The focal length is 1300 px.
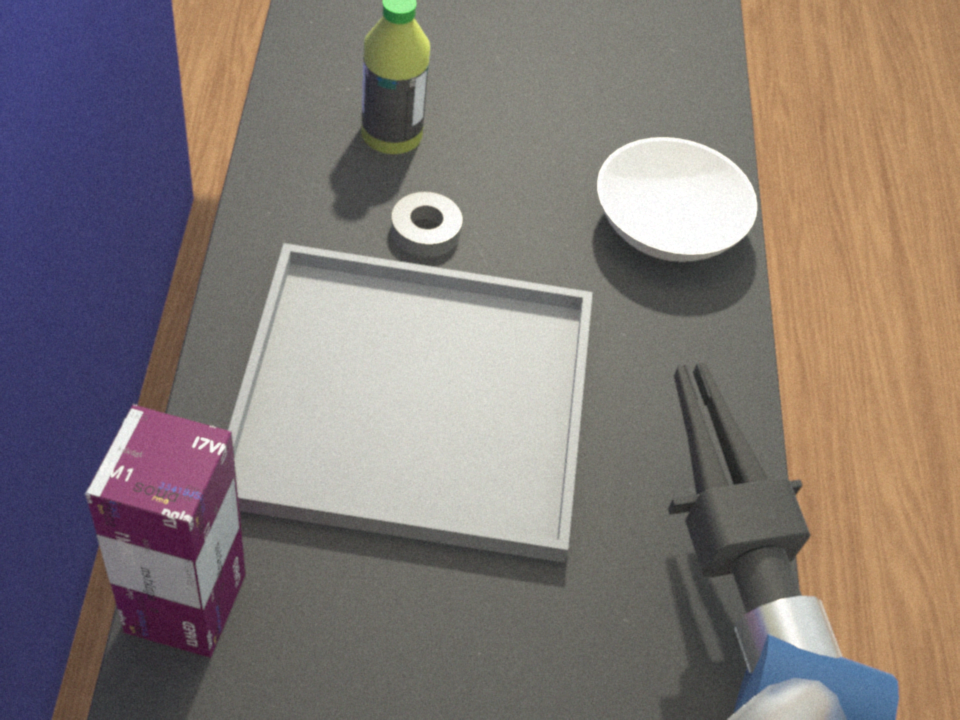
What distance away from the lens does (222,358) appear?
3.668 feet

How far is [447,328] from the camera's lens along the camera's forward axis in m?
1.158

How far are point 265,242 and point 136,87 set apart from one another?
0.694 metres

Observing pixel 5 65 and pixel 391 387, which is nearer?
pixel 391 387

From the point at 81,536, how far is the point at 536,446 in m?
0.892

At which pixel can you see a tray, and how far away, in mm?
(414,403), 1105 mm

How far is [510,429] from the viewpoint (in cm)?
109.8

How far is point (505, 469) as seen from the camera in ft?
3.522

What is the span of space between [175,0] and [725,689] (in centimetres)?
204.2

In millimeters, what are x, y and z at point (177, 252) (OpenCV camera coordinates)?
(-508, -181, 2181)

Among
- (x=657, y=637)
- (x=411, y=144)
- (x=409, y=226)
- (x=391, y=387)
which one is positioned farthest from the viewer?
(x=411, y=144)

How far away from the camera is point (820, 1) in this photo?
2797mm

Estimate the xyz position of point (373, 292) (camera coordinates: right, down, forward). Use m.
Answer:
(-0.096, -0.061, 1.175)

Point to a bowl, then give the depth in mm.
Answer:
(676, 199), 1283 mm

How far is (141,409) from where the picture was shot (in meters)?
0.842

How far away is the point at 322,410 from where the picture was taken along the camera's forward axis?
109.2 centimetres

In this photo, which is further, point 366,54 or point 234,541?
point 366,54

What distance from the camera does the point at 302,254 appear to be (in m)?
1.174

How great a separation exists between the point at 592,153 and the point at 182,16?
4.941ft
